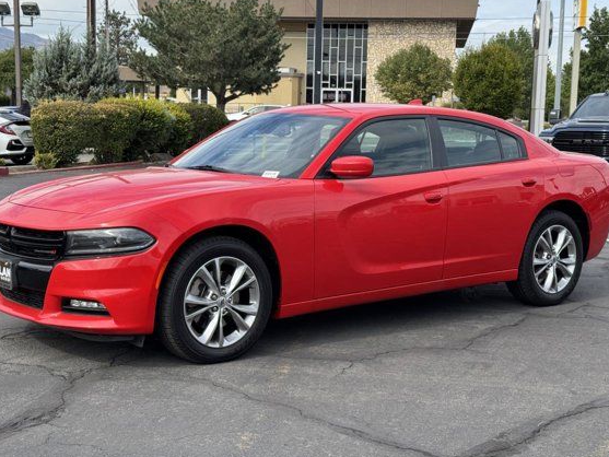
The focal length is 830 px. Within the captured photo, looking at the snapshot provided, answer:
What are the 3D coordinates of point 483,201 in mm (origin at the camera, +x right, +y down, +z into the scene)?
(1323, -198, 6146)

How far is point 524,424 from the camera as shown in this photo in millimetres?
4193

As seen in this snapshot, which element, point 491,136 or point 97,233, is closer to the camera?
point 97,233

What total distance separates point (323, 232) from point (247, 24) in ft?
119

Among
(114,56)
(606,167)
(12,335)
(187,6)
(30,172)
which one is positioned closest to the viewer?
(12,335)

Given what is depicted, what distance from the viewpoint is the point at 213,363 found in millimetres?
5035

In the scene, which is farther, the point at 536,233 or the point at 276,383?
the point at 536,233

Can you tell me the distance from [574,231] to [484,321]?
4.00ft

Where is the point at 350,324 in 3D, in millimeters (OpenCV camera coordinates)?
(338, 704, 6132)

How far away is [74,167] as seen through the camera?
63.4 feet

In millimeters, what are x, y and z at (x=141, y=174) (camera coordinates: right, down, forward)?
(-1111, -369, 5645)

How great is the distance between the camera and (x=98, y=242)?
15.3 feet

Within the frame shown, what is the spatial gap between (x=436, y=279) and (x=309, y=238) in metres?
1.21

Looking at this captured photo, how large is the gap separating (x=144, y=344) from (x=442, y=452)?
7.64 ft

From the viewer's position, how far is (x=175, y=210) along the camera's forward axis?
15.7 ft

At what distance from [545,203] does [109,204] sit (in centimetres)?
351

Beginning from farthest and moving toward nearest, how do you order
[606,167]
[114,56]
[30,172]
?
[114,56] > [30,172] > [606,167]

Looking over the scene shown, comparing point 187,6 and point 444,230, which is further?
point 187,6

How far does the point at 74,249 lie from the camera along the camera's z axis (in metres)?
4.68

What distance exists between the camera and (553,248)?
266 inches

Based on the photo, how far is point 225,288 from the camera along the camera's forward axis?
503cm

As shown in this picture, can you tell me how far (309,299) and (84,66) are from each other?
22.3 metres

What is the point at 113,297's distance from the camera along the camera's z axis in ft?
15.2
